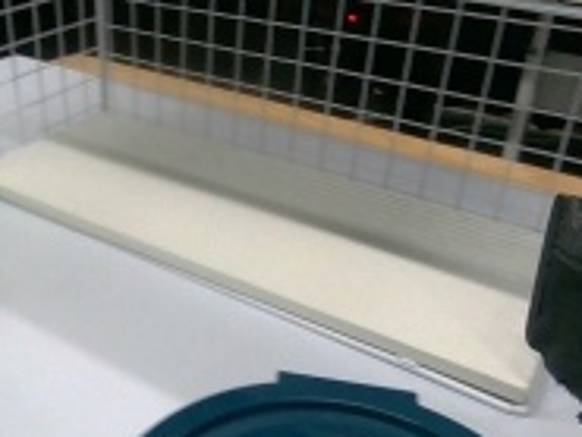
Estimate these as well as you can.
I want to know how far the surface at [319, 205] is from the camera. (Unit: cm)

47.5 centimeters from the camera.

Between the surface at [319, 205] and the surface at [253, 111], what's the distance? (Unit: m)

It's about 0.204 meters.

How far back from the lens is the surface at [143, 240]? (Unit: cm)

Maybe 42.0 centimeters.

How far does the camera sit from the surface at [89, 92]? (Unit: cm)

67.5 centimeters, roughly.

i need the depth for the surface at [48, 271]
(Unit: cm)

I'd estimate 40.5 centimeters.

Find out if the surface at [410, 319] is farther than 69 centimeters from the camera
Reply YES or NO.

NO.

